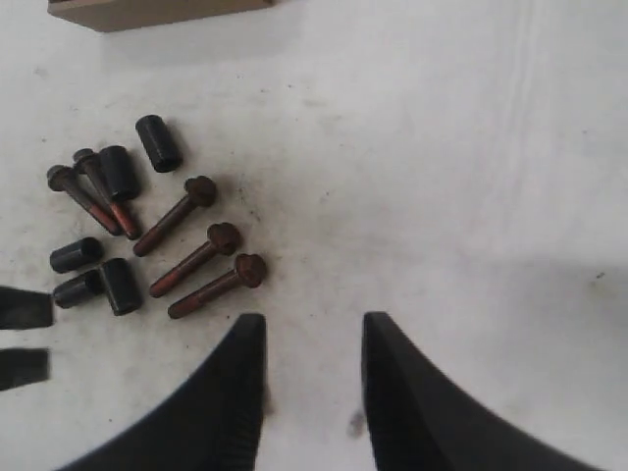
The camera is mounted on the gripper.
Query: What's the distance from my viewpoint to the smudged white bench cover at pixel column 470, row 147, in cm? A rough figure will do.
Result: 22 centimeters
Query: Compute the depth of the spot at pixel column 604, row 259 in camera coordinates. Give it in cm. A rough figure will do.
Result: 20 centimeters
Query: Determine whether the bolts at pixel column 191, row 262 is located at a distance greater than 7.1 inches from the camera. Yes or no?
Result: Yes
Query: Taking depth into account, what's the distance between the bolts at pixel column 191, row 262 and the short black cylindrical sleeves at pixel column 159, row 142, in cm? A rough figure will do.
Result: 8 centimeters
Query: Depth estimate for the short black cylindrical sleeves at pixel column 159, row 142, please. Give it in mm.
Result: 302 millimeters
